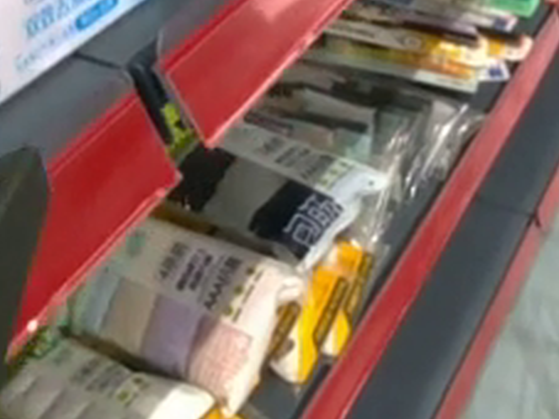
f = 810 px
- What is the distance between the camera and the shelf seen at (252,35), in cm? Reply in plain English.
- The estimated depth of the shelf seen at (252,35) from the camera is 34.5 centimeters.
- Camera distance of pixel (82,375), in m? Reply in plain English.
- Pixel (82,375) appears at a camera distance of 0.666 meters.
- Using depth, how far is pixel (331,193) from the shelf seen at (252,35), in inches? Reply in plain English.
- The straight-line distance between pixel (331,193) and the shelf seen at (252,35) is 14.9 inches.
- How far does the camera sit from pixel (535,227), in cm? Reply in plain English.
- Measured from the camera, pixel (535,227) is 138.5 centimeters away.
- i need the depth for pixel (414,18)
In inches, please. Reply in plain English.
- The estimated depth of pixel (414,18) from the camera is 43.4 inches.
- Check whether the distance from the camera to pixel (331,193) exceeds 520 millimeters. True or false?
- true
